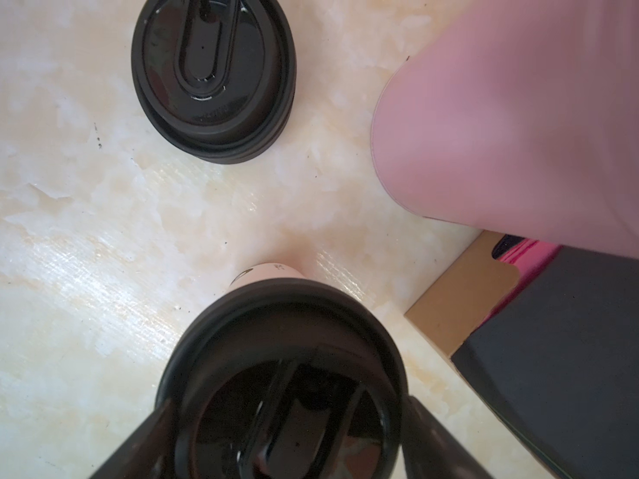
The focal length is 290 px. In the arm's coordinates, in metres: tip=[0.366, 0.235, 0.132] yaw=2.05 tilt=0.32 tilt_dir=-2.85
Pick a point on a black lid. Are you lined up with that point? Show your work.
Black lid: pixel (213, 51)
Going straight down, the gripper lands at: (285, 412)
Offset right in the image: about -0.030 m
Offset up in the image: about 0.131 m
Image right, in the arm's axes = (cos(yaw), sin(yaw)) = (cos(2.05), sin(2.05)) = (-0.461, 0.887)
Image up, in the arm's axes = (-sin(yaw), cos(yaw)) = (-0.887, -0.461)
Move = offset right * image right + offset up * image up = -0.030 * (-0.461, 0.887) + 0.131 * (-0.887, -0.461) = (-0.102, -0.087) m
New position = tip + move = (0.366, 0.235) + (-0.102, -0.087) = (0.264, 0.148) m
Length of the move = sqrt((-0.102)^2 + (-0.087)^2) = 0.134 m
Lined up (within 0.02 m)? 0.134 >= 0.02, so no
